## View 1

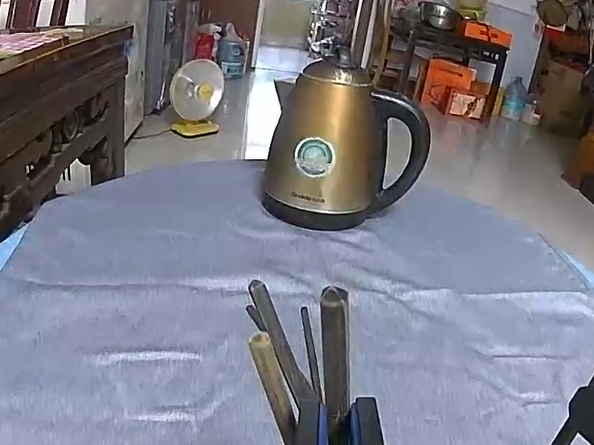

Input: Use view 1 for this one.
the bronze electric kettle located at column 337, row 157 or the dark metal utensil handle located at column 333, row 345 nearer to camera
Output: dark metal utensil handle
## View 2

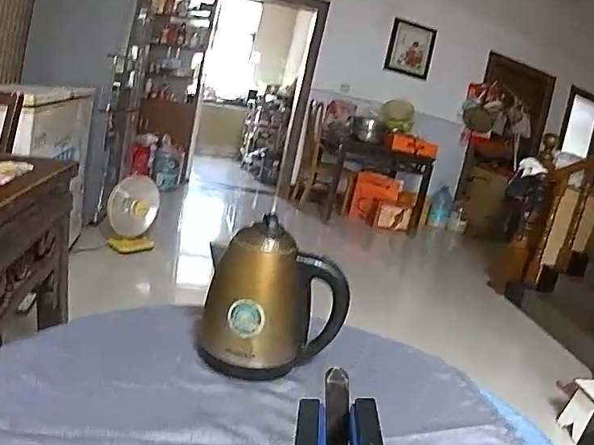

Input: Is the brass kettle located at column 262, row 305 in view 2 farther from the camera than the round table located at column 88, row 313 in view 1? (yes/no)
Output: Yes
